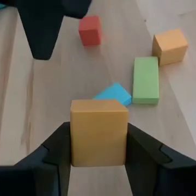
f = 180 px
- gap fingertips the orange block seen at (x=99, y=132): 2 cm
